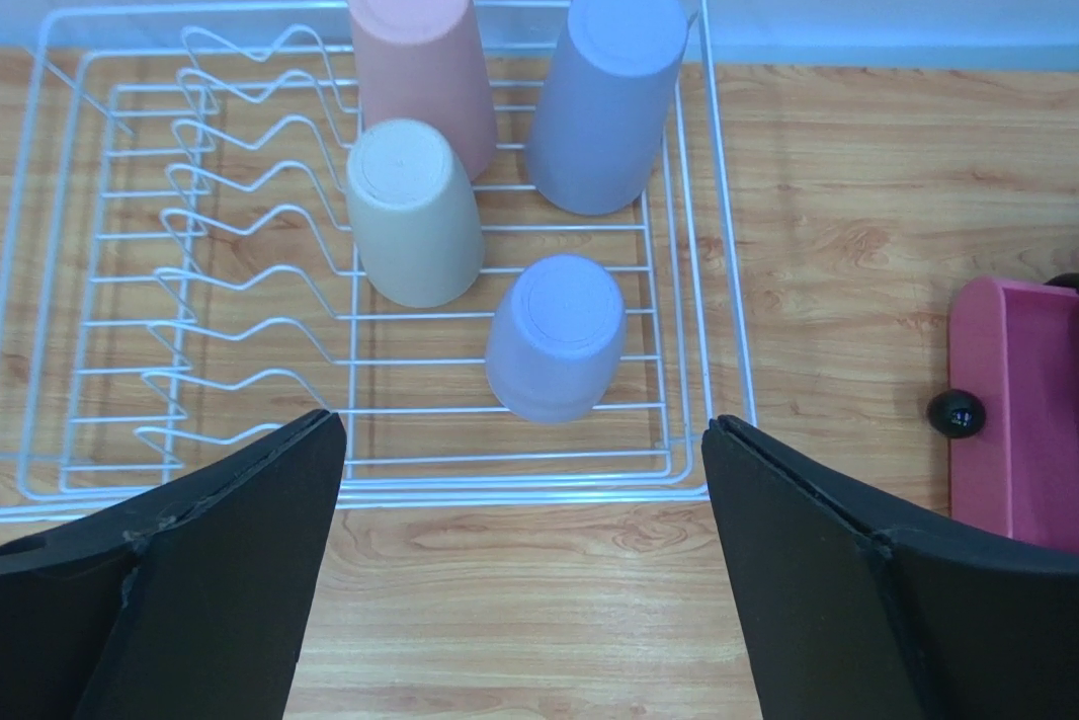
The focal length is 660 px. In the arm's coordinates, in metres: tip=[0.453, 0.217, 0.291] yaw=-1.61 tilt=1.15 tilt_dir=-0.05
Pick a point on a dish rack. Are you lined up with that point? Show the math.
Dish rack: pixel (522, 485)
Where the gripper would land if lowered straight down: (514, 494)
Gap right in the image ≈ 0.005 m
Gap up in the image ≈ 0.005 m
Image right, in the arm's axes = (cos(yaw), sin(yaw)) = (cos(-1.61), sin(-1.61)) = (-0.039, -0.999)
Image up, in the arm's axes = (-sin(yaw), cos(yaw)) = (0.999, -0.039)
Move = gap right × image right + gap up × image up = 0.005 × (-0.039, -0.999) + 0.005 × (0.999, -0.039) = (0.005, -0.005) m
New position = tip + move = (0.453, 0.217) + (0.005, -0.005) = (0.458, 0.212) m
Length of the move = √(0.005² + (-0.005)²) = 0.007 m
Lined up (within 0.02 m)? 0.007 < 0.02, so yes
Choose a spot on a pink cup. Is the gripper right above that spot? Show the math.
Pink cup: pixel (418, 74)
Where the gripper would land if lowered straight down: (514, 494)
Gap right in the image ≈ -0.050 m
Gap up in the image ≈ 0.200 m
Image right, in the arm's axes = (cos(yaw), sin(yaw)) = (cos(-1.61), sin(-1.61)) = (-0.039, -0.999)
Image up, in the arm's axes = (-sin(yaw), cos(yaw)) = (0.999, -0.039)
Move = gap right × image right + gap up × image up = -0.050 × (-0.039, -0.999) + 0.200 × (0.999, -0.039) = (0.202, 0.042) m
New position = tip + move = (0.453, 0.217) + (0.202, 0.042) = (0.655, 0.259) m
Length of the move = √(0.202² + 0.042²) = 0.206 m
Lined up (within 0.02 m)? 0.206 ≥ 0.02, so no
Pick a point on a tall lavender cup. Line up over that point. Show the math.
Tall lavender cup: pixel (604, 98)
Where the gripper would land if lowered straight down: (514, 494)
Gap right in the image ≈ 0.045 m
Gap up in the image ≈ 0.189 m
Image right, in the arm's axes = (cos(yaw), sin(yaw)) = (cos(-1.61), sin(-1.61)) = (-0.039, -0.999)
Image up, in the arm's axes = (-sin(yaw), cos(yaw)) = (0.999, -0.039)
Move = gap right × image right + gap up × image up = 0.045 × (-0.039, -0.999) + 0.189 × (0.999, -0.039) = (0.187, -0.052) m
New position = tip + move = (0.453, 0.217) + (0.187, -0.052) = (0.640, 0.165) m
Length of the move = √(0.187² + (-0.052)²) = 0.194 m
Already lined up (within 0.02 m)? 0.194 ≥ 0.02, so no
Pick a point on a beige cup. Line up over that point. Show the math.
Beige cup: pixel (416, 213)
Where the gripper would land if lowered straight down: (514, 494)
Gap right in the image ≈ -0.049 m
Gap up in the image ≈ 0.126 m
Image right, in the arm's axes = (cos(yaw), sin(yaw)) = (cos(-1.61), sin(-1.61)) = (-0.039, -0.999)
Image up, in the arm's axes = (-sin(yaw), cos(yaw)) = (0.999, -0.039)
Move = gap right × image right + gap up × image up = -0.049 × (-0.039, -0.999) + 0.126 × (0.999, -0.039) = (0.128, 0.044) m
New position = tip + move = (0.453, 0.217) + (0.128, 0.044) = (0.581, 0.261) m
Length of the move = √(0.128² + 0.044²) = 0.135 m
Already lined up (within 0.02 m)? 0.135 ≥ 0.02, so no
